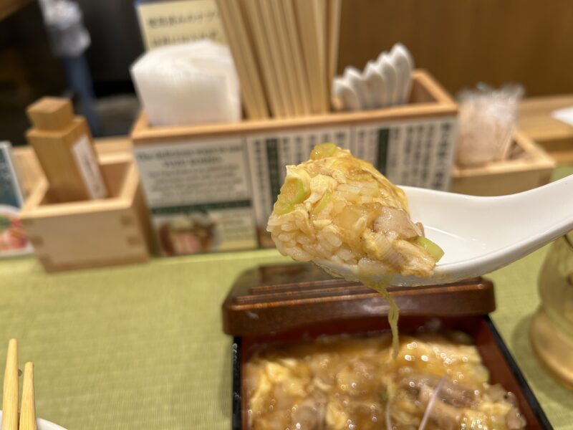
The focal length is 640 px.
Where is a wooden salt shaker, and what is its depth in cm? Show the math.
Pixel: (65, 150)
Edge pixels: (41, 98), (87, 199)
Size in pixels = √((87 − 41)² + (199 − 98)²) = 111 px
Physical size ≈ 8.1 cm
Distance = focal length × physical size ÷ size in pixels = 640 × 8.1 ÷ 111 = 46.7 cm
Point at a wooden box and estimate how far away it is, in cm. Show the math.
Pixel: (277, 147)
Edge pixels: (145, 188), (455, 125)
Size in pixels = √((455 − 145)² + (188 − 125)²) = 316 px
Physical size ≈ 23.4 cm
Distance = focal length × physical size ÷ size in pixels = 640 × 23.4 ÷ 316 = 47.4 cm
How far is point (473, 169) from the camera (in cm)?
49.7
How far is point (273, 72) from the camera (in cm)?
46.7
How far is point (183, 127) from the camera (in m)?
0.467
